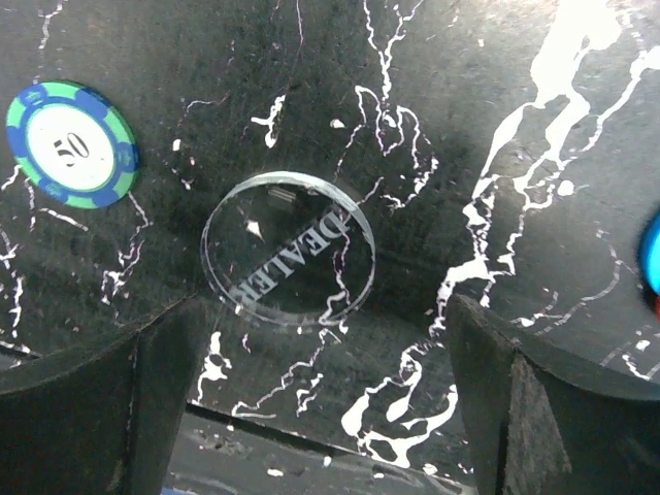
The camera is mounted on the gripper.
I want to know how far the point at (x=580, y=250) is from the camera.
14.3 centimeters

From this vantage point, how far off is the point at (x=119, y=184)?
14.6 centimeters

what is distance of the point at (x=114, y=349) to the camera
9.6 centimeters

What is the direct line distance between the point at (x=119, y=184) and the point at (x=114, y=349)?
6.9 centimeters

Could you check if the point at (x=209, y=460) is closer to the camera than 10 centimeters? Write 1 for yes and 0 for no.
0

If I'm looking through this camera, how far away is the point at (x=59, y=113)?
13.6 centimeters

